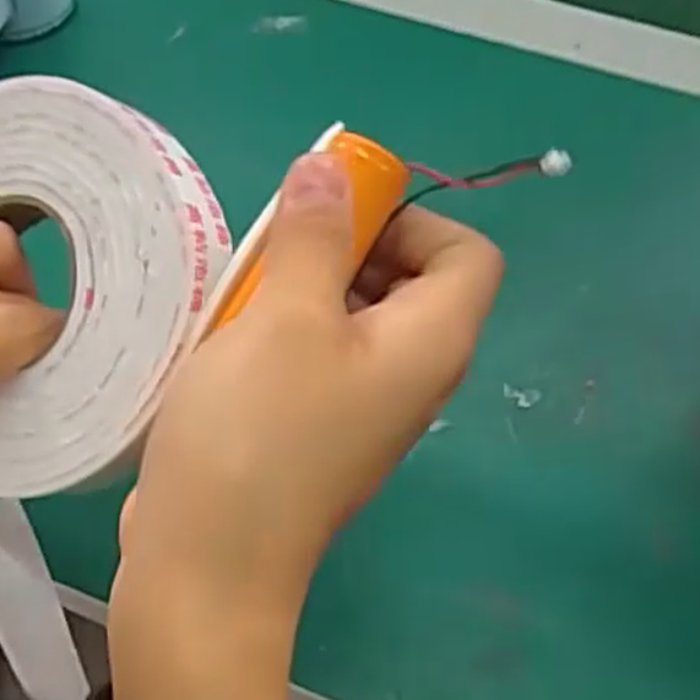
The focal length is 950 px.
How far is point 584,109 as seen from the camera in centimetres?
42.2

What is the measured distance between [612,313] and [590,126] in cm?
10.3

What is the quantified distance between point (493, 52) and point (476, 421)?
0.626 ft

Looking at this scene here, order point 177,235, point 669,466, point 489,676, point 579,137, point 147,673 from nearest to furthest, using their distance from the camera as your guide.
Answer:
point 147,673 < point 177,235 < point 489,676 < point 669,466 < point 579,137

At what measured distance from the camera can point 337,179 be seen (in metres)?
0.21

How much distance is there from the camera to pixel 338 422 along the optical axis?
0.18 m

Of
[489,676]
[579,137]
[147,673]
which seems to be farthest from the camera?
[579,137]

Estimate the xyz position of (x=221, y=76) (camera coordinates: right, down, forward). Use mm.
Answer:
(-59, -124, 428)

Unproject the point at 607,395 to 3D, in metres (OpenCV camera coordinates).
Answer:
(0.087, 0.015, 0.336)

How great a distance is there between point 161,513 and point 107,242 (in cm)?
8.3

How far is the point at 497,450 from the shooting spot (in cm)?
31.9

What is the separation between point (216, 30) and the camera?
42.8 cm

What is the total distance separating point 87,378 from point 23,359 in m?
0.02

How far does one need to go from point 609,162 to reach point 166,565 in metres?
0.30

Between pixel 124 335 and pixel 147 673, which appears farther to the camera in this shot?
pixel 124 335

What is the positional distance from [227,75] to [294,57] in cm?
3.2

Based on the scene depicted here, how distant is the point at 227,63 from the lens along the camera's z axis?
1.398 ft

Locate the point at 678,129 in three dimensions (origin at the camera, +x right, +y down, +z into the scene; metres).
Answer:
(0.137, -0.093, 0.418)

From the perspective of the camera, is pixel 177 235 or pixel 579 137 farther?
pixel 579 137

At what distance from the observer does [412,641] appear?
0.28 meters

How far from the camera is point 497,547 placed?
299 millimetres

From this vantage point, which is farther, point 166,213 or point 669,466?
point 669,466

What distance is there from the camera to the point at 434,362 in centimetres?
19.6
